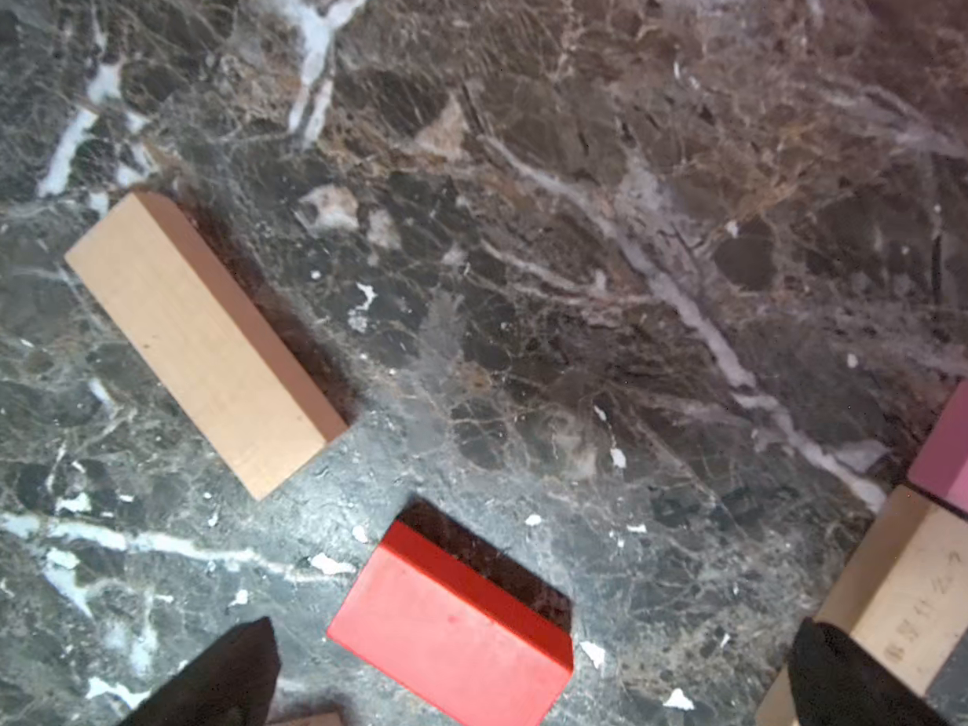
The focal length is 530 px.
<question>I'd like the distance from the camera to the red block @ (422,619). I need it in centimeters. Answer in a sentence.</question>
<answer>The red block @ (422,619) sits 13.8 centimeters from the camera.</answer>
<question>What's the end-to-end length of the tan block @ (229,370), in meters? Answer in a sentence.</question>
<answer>In the real world, the longest dimension of the tan block @ (229,370) is about 0.075 meters.</answer>
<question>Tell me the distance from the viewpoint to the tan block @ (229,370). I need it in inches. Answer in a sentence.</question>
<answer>Along the camera's viewing axis, the tan block @ (229,370) is 5.2 inches out.</answer>
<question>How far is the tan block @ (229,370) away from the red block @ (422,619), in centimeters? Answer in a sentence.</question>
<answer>Between the tan block @ (229,370) and the red block @ (422,619), the distance is 7.7 centimeters.</answer>
